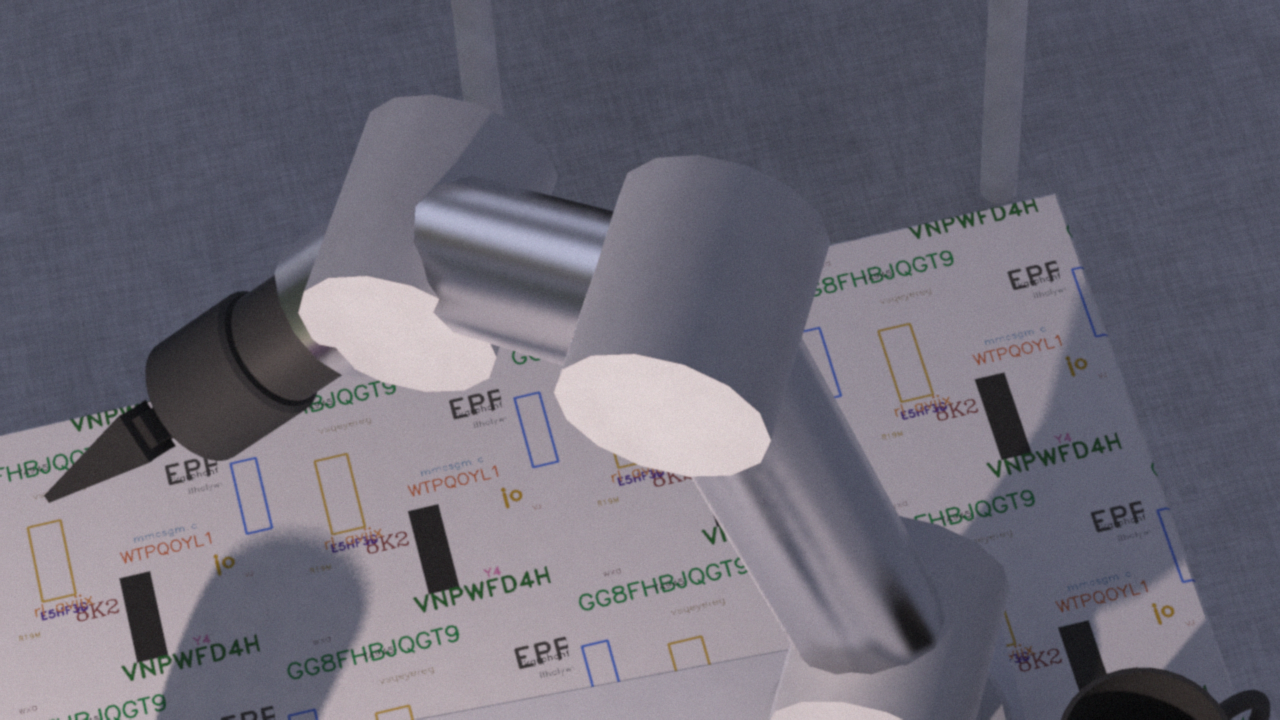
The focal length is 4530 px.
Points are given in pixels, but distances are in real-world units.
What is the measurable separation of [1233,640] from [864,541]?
42.89 inches

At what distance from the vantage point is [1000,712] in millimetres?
2367

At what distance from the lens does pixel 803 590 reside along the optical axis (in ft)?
7.136

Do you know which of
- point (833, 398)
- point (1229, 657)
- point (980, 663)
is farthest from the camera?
point (1229, 657)

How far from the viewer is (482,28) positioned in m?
3.213

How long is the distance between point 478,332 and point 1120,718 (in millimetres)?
423

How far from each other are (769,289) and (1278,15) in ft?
5.039

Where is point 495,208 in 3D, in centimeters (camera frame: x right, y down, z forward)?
(-6.9, -7.2, 214.9)

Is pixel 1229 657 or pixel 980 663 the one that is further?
pixel 1229 657

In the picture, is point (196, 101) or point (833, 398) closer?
point (833, 398)

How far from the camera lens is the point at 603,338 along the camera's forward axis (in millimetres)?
2009

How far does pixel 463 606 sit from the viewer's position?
8.046ft

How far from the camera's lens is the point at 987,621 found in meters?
2.277

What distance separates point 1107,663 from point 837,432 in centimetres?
36.0

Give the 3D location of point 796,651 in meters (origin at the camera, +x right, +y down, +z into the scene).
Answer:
(0.078, 0.146, 2.262)

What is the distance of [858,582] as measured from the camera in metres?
2.177

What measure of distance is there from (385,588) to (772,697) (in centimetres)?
22.9

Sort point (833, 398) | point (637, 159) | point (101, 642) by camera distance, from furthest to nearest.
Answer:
point (637, 159), point (101, 642), point (833, 398)

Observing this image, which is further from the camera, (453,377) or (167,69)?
(167,69)

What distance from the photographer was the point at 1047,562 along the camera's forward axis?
245.3cm

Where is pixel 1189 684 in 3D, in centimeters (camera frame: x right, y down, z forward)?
(27.9, 16.5, 229.7)

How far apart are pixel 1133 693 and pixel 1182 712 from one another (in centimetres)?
2.8

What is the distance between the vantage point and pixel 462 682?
2.428 meters
